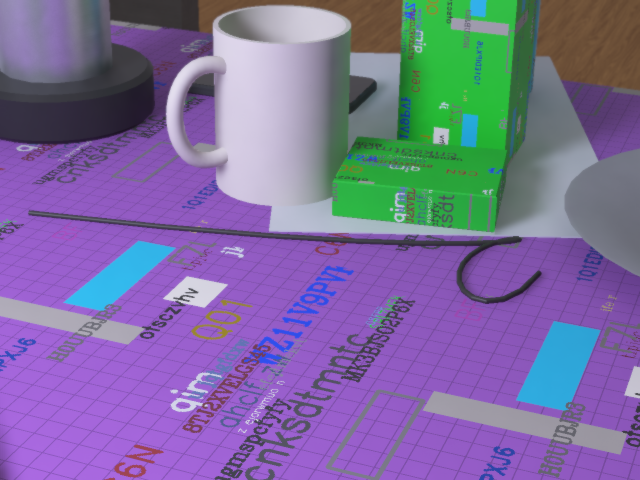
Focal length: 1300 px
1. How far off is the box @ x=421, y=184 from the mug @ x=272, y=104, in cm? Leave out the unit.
9.8
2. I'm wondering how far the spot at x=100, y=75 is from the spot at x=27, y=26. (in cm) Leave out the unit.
6.1
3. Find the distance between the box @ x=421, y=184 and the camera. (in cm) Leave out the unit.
75.8
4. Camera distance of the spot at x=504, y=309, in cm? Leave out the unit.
67.2
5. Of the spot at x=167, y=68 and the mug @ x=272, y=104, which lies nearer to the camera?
mug @ x=272, y=104
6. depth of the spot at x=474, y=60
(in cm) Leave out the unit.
80.6
